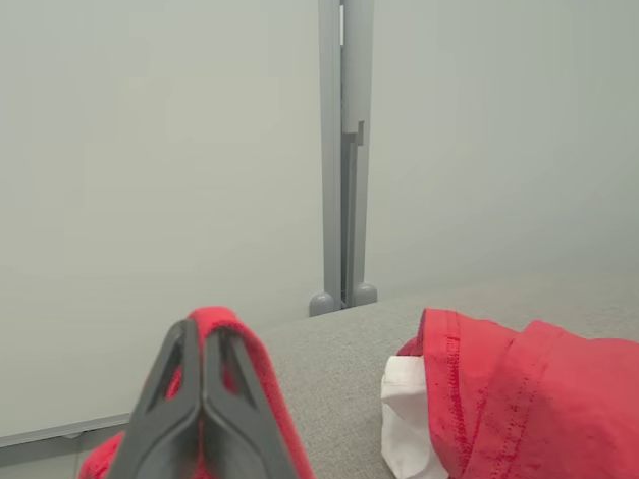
Question: is the camera less than 40 inches away from point (x=129, y=73)
Answer: yes

Question: Can you estimate how far point (x=556, y=445) is from point (x=603, y=119)? Give it in inches.
Answer: 31.9

Question: What's the camera's distance to point (x=603, y=119)? Give it in inches.
Answer: 36.1

